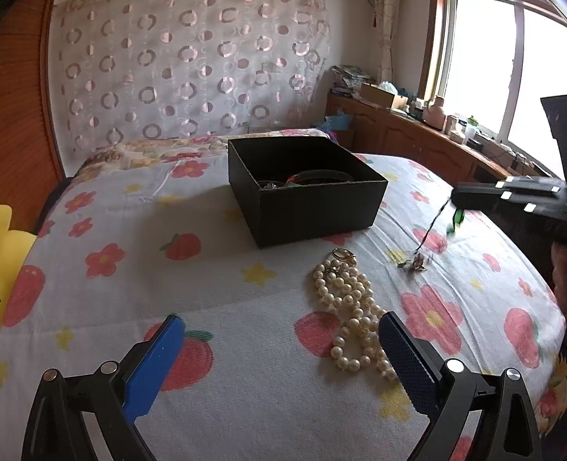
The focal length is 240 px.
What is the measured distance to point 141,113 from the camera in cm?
152.0

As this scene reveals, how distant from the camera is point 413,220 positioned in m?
0.272

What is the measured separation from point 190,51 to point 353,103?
136.7 cm

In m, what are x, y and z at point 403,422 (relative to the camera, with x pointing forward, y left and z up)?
(0.097, -0.073, -0.113)

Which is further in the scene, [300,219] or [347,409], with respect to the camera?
[300,219]

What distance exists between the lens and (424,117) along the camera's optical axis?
1425 millimetres

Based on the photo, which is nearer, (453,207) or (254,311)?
(254,311)

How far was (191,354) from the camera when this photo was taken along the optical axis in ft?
0.412

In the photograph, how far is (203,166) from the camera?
32.8 centimetres

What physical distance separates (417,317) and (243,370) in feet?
0.444

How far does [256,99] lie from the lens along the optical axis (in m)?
1.843

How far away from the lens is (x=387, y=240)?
0.232 metres

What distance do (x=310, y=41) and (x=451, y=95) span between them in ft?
4.099

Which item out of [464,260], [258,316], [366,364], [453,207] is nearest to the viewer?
[366,364]

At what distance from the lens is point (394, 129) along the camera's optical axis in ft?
4.777

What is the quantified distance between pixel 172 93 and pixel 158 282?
1.933 meters

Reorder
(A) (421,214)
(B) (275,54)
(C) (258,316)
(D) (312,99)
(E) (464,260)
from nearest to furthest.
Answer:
1. (C) (258,316)
2. (E) (464,260)
3. (A) (421,214)
4. (B) (275,54)
5. (D) (312,99)

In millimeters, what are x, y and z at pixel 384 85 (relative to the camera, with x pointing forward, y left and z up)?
(1500, -766, 1121)

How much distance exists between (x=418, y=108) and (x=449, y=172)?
716 millimetres

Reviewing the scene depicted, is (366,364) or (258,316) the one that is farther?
(258,316)

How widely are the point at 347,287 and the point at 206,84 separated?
78.31 inches

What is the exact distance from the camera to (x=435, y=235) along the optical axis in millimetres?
253

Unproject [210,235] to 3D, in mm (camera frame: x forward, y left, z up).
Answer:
(213, 66, -4)
